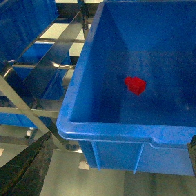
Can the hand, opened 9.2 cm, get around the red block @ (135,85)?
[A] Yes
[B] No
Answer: A
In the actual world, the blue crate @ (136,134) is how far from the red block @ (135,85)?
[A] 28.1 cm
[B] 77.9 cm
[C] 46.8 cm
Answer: A
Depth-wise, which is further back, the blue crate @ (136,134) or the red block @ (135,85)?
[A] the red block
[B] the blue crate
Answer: A
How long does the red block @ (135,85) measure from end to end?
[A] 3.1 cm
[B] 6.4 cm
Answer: B
